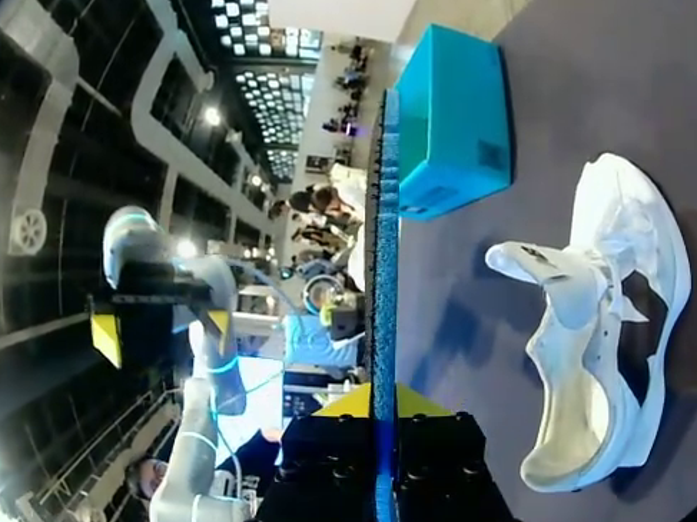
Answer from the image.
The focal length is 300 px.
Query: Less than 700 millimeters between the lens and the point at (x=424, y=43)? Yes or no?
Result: yes
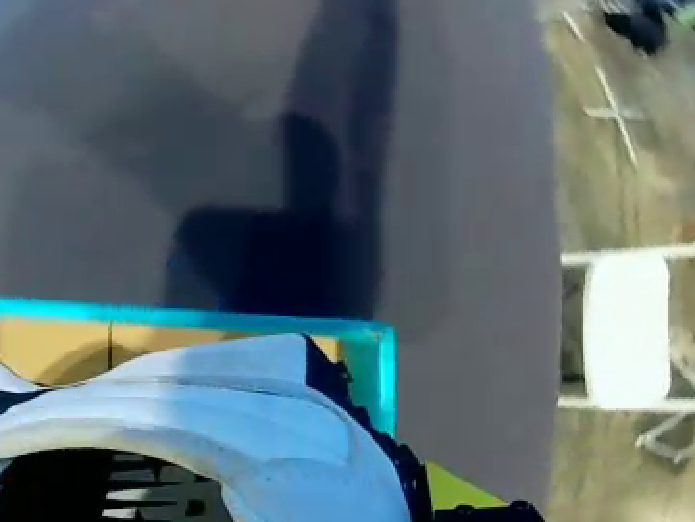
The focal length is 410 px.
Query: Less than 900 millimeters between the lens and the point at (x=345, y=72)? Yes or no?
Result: yes
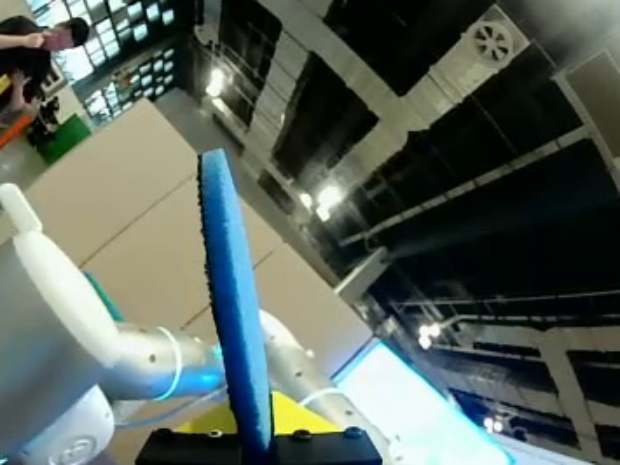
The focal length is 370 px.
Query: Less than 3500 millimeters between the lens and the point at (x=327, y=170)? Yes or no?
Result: no
